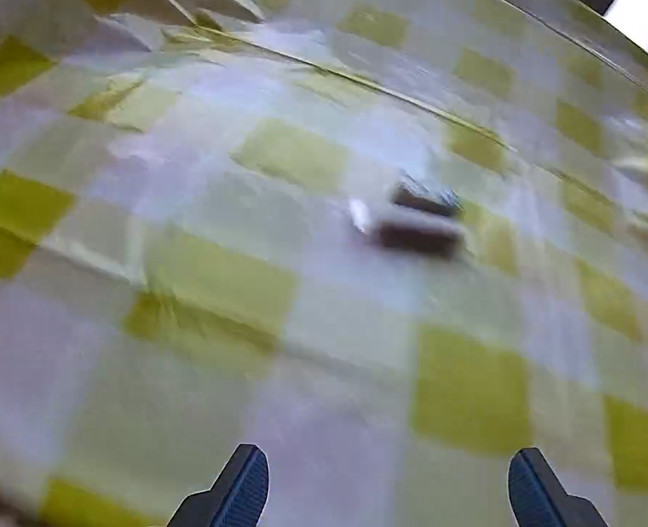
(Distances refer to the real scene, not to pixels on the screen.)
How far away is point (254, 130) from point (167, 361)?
0.153m

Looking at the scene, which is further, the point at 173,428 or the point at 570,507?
the point at 173,428

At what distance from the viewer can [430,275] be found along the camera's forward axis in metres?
0.212

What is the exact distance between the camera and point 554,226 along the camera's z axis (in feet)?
0.946

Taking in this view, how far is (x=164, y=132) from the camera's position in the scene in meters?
0.229

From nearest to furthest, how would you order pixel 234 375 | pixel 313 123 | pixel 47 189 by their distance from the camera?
1. pixel 234 375
2. pixel 47 189
3. pixel 313 123

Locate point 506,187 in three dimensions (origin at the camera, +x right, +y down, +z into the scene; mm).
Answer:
(129, -58, 299)

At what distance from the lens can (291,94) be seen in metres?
0.294

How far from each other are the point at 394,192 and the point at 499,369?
11.1 centimetres

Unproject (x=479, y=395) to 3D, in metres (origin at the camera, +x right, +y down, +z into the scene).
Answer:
(0.064, 0.054, 0.171)

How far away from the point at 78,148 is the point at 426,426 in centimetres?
21.4

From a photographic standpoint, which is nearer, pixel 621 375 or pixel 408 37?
pixel 621 375

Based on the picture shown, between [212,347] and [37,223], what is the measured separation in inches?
4.01

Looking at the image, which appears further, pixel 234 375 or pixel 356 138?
pixel 356 138

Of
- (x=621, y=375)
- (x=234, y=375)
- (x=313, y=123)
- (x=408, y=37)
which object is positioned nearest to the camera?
(x=234, y=375)

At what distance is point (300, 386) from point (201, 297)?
0.052m

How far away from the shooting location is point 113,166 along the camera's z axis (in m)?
0.201

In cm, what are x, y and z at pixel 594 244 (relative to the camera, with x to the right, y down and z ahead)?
(20.3, -2.1, 29.4)

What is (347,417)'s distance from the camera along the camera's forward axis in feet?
0.494

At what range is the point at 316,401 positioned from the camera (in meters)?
0.151

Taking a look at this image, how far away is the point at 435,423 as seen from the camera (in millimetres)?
157

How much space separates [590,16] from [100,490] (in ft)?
2.139

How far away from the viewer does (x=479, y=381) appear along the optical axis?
0.177m
